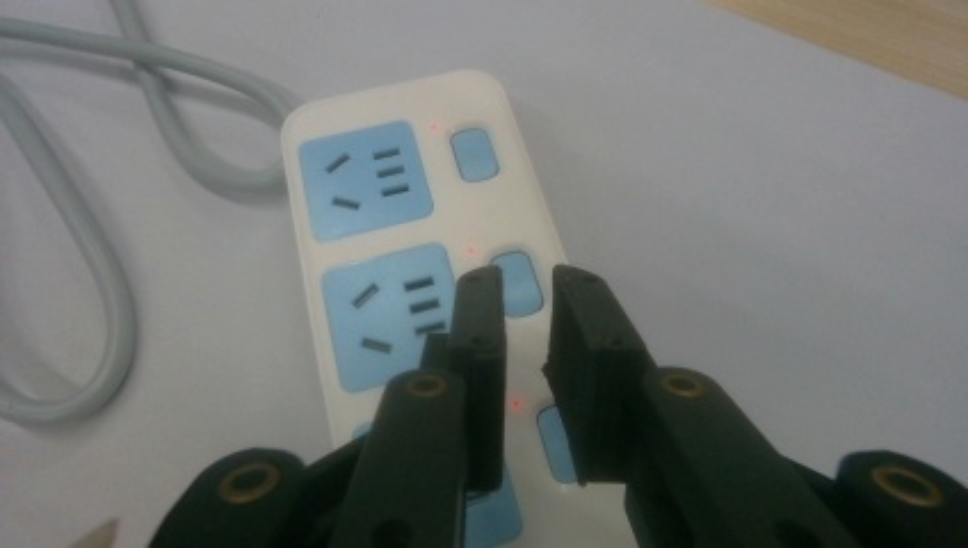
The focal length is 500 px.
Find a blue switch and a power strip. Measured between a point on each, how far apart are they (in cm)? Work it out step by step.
Blue switch: pixel (471, 147), depth ≈ 14.8 cm
Power strip: pixel (414, 190), depth ≈ 14.2 cm
Difference across the image ≈ 2.1 cm
Depth difference = 14.8 - 14.2 = 0.6 cm
Straight-line distance = sqrt(difference across the image^2 + depth difference^2) = sqrt(2.1^2 + 0.6^2) = 2.2 cm
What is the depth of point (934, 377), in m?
0.158
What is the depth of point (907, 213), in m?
0.178
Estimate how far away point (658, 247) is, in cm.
17.1
